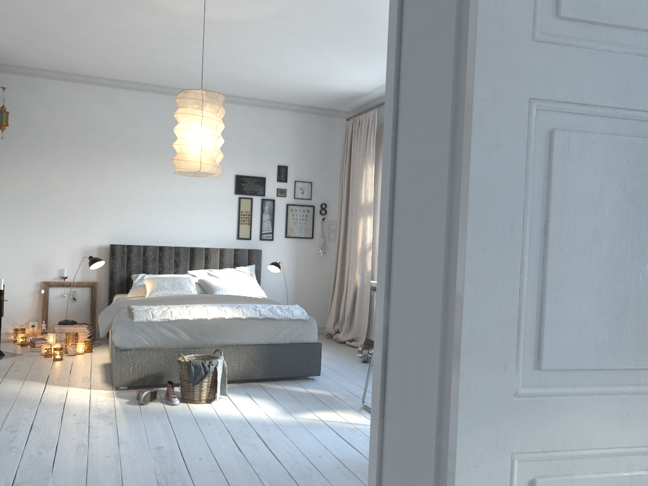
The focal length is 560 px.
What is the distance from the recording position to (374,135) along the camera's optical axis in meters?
6.11

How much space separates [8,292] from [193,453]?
381cm

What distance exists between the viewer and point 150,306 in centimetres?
449

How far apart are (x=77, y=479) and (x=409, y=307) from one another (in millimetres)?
2156

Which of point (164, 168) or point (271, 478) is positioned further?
point (164, 168)

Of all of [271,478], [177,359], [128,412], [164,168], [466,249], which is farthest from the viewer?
[164,168]

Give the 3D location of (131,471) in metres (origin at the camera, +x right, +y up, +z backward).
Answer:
(-0.96, -1.08, -2.79)

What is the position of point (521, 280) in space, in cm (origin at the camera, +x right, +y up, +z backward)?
(40, -6, -113)

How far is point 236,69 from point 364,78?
1.27 meters

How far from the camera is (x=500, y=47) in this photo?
1105mm

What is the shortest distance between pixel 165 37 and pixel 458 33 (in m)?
4.07

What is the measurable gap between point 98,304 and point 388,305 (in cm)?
540

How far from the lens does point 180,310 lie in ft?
14.5

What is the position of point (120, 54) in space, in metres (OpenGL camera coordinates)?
(-1.87, 1.83, -5.16)

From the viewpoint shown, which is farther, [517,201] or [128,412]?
[128,412]

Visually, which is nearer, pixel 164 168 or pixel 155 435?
pixel 155 435

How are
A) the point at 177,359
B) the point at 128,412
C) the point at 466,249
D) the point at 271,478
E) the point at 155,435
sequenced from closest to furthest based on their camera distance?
the point at 466,249, the point at 271,478, the point at 155,435, the point at 128,412, the point at 177,359

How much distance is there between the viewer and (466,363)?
1110mm

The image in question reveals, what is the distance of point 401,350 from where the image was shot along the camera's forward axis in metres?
1.32

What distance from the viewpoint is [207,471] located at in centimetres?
282

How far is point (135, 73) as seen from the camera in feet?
19.0

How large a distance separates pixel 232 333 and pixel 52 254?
2707mm

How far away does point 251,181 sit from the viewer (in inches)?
264
